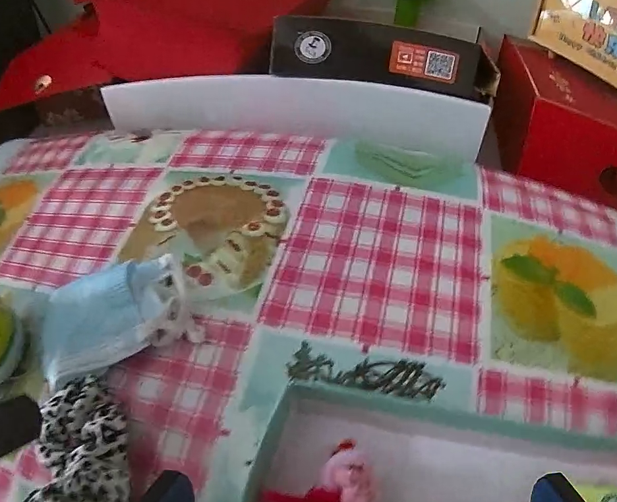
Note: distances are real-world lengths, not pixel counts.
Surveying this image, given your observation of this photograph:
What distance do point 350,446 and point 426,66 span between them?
1.015 feet

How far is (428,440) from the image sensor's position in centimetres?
16.5

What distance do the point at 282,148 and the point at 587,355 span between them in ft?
0.861

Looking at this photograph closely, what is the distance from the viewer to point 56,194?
0.317m

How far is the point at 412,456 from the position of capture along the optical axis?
16.1cm

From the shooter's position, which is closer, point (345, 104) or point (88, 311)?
point (88, 311)

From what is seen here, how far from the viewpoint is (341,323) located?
0.214 metres

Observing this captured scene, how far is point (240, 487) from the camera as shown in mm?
160

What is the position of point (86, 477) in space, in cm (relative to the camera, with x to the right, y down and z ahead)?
(-9.8, 8.6, 13.3)

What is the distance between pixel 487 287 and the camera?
0.740 ft

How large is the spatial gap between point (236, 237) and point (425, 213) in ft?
0.412

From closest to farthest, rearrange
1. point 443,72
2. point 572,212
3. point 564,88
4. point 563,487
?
1. point 563,487
2. point 572,212
3. point 443,72
4. point 564,88

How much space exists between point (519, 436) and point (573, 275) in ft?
0.445

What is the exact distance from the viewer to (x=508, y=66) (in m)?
0.430

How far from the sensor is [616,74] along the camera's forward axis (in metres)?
0.350

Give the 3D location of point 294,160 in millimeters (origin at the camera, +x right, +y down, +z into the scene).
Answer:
(-11, -70, 307)

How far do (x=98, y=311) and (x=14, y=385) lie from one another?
0.090 m

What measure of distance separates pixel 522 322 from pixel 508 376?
3.8 cm

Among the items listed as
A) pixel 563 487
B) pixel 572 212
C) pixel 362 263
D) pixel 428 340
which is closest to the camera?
pixel 563 487

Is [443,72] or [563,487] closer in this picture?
[563,487]

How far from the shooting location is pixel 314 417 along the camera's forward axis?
176mm

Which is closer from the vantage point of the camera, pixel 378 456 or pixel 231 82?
pixel 378 456

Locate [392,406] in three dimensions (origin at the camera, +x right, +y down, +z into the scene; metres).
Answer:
(0.035, 0.065, 0.158)
